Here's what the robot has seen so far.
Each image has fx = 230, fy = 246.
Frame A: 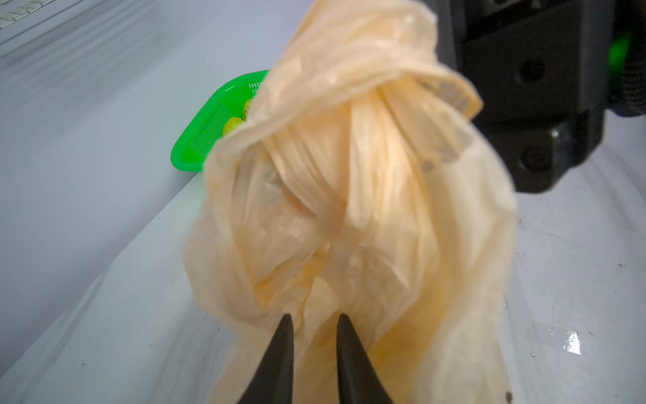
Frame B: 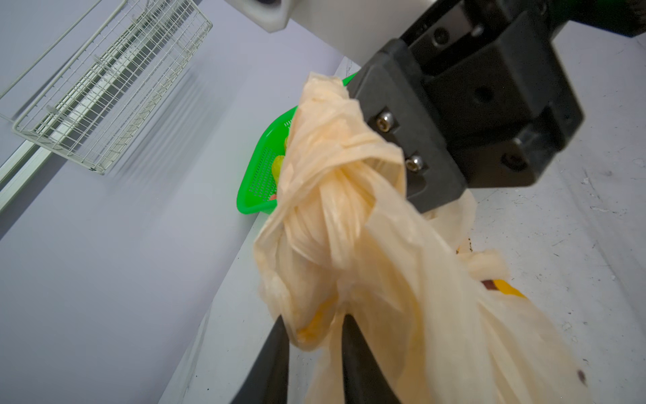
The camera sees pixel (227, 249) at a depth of 58.0 centimetres.
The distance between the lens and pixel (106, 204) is 41.9 centimetres.
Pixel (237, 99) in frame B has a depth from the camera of 56.1 centimetres.
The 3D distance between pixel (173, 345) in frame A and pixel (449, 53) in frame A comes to 42.5 centimetres.
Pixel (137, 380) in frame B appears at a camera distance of 48.0 centimetres.
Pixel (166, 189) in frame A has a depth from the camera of 50.7 centimetres.
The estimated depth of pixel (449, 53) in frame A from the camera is 7.0 centimetres.
